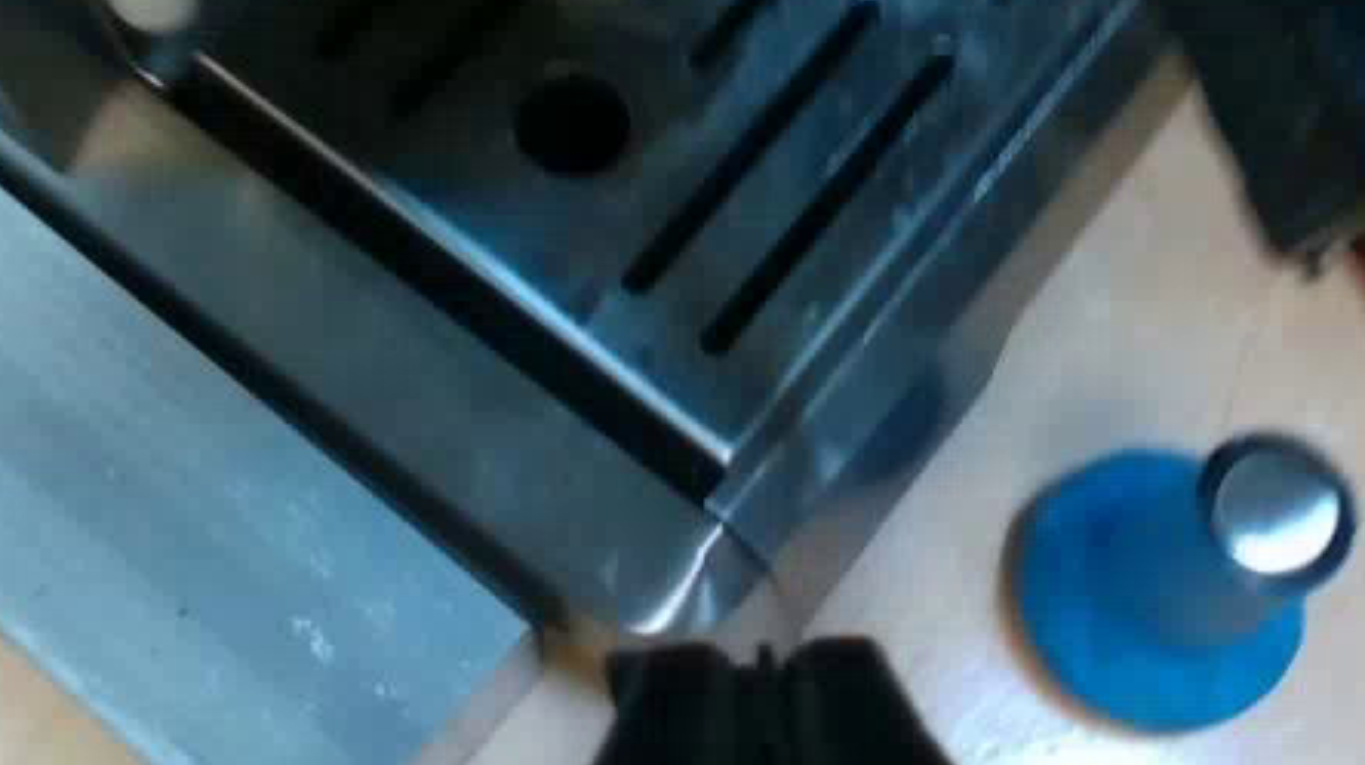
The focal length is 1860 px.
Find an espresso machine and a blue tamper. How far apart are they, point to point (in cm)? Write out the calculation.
Espresso machine: at (431, 87), depth ~ 30.1 cm
Blue tamper: at (1169, 569), depth ~ 29.3 cm
Offset across the image ~ 14.0 cm
Depth offset = 30.1 - 29.3 = 0.8 cm
Distance = sqrt(offset across the image**2 + depth offset**2) = sqrt(14.0**2 + 0.8**2) = 14.0 cm
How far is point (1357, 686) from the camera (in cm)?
34.1
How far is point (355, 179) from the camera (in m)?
0.296
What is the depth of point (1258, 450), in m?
0.280
